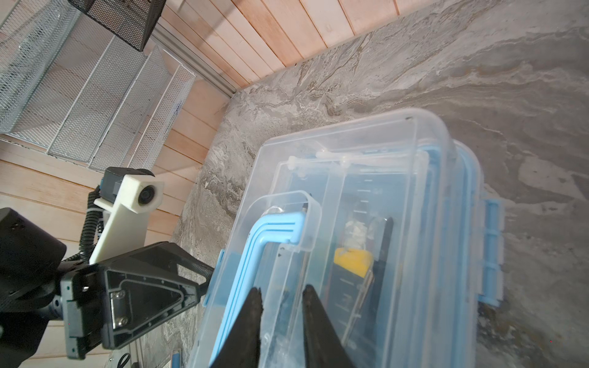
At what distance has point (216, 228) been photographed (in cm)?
45.2

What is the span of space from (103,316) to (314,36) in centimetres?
51.3

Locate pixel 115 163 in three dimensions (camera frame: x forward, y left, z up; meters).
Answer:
(0.545, 0.434, 0.041)

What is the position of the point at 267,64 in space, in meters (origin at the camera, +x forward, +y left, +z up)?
(0.559, 0.034, 0.295)

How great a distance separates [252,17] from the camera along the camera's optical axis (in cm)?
45.0

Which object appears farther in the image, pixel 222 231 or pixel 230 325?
pixel 222 231

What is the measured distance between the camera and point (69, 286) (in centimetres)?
16.3

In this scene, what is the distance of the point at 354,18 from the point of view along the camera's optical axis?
0.363 meters

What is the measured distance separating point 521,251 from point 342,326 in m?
0.133

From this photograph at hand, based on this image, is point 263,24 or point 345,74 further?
point 263,24

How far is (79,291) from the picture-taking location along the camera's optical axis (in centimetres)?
16.7

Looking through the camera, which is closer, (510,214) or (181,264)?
(510,214)

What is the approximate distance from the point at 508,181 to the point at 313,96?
0.287 m

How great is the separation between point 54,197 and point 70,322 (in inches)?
21.65

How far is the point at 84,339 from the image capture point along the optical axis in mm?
165

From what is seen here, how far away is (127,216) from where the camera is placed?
203 mm

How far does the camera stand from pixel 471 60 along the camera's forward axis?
209mm

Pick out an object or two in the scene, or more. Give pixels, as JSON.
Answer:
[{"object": "handle", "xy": [271, 229]}]
